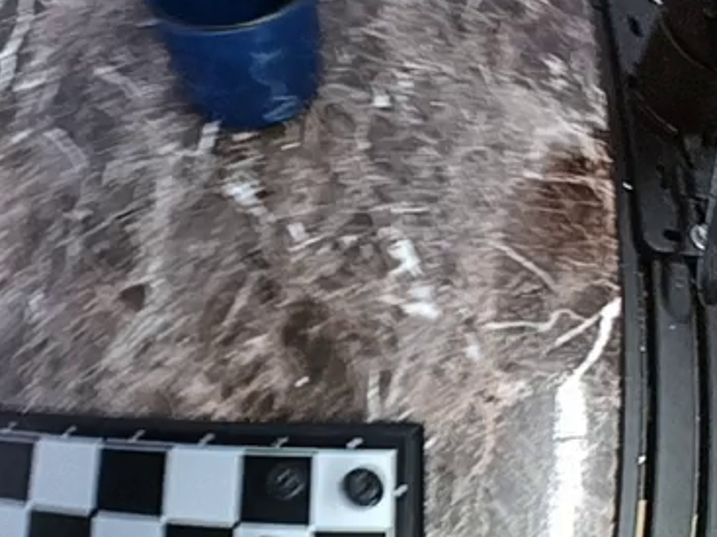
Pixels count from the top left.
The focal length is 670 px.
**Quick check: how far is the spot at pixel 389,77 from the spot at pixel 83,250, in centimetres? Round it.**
20

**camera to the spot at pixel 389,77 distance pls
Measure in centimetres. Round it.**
37

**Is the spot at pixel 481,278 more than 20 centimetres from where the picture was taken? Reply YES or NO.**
YES

